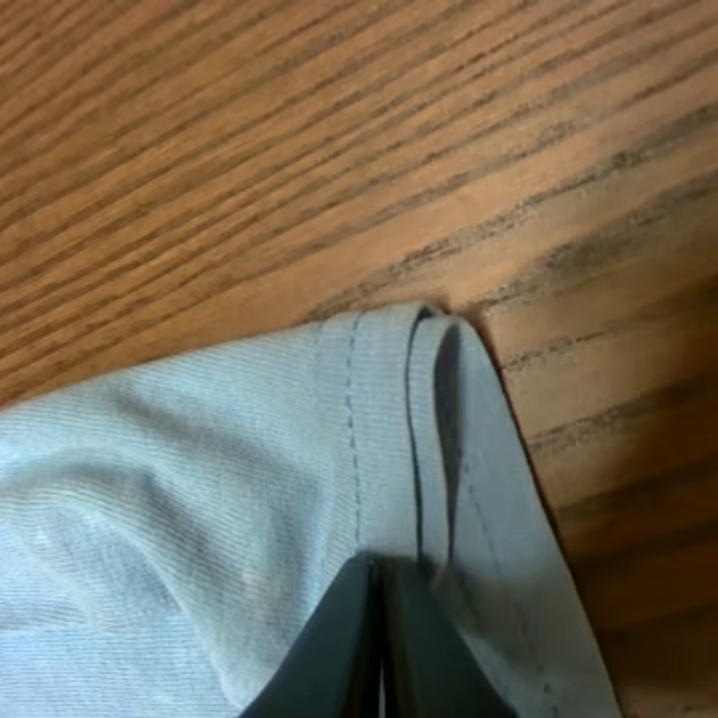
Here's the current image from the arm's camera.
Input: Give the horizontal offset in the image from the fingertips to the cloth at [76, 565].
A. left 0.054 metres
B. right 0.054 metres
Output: A
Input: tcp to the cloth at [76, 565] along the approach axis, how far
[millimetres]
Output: 18 millimetres
